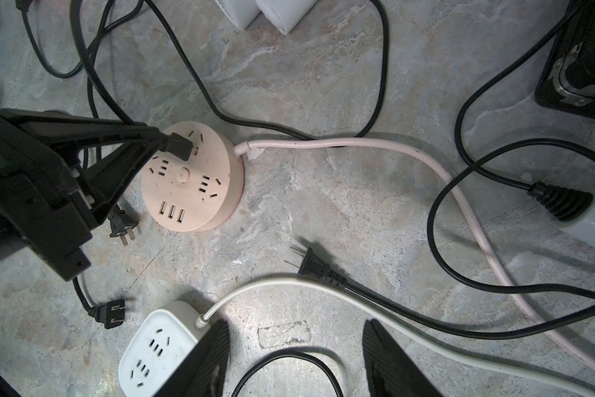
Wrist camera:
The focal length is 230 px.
**Question:** Turn the image upside down: which of the round peach socket hub or the black two-prong plug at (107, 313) would now appear lower?
**Answer:** the round peach socket hub

**Question:** If the image is revealed gradually from the bottom up, which of the round peach socket hub or the black two-prong plug appears first?
**Answer:** the black two-prong plug

